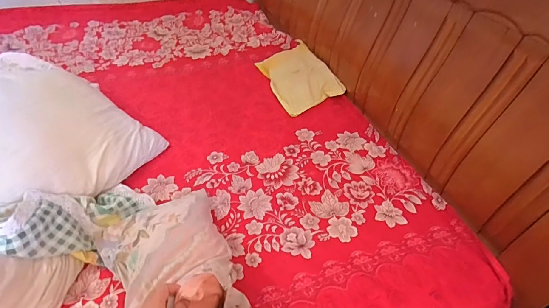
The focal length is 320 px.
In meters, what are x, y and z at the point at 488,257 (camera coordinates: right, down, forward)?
(0.483, 0.235, 0.721)

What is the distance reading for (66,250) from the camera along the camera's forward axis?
2.102 feet

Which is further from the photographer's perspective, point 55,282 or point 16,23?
point 16,23

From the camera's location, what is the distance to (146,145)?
0.889m

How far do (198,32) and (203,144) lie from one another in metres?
0.763

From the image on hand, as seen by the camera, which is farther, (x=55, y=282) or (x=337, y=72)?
(x=337, y=72)

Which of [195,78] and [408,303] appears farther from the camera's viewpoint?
[195,78]

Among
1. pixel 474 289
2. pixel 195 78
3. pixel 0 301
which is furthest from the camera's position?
pixel 195 78

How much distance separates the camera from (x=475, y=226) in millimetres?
758

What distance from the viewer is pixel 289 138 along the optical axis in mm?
1011

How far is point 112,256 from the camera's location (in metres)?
0.680

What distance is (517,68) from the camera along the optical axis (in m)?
0.631

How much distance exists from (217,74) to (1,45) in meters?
0.865

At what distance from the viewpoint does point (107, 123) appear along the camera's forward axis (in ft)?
2.777

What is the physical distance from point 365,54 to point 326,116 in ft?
0.766

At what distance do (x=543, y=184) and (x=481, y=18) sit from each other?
37.5 cm

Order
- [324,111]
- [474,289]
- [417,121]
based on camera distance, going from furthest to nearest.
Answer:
[324,111] > [417,121] > [474,289]

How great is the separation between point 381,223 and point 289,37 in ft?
3.210

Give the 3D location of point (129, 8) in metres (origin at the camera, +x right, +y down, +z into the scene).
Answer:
(-0.711, -0.713, 1.561)

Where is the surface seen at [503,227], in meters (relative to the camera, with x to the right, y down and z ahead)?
(0.519, 0.167, 0.722)

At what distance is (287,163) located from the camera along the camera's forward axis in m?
0.933

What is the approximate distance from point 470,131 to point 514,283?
13.71 inches

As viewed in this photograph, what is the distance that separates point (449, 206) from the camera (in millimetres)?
815
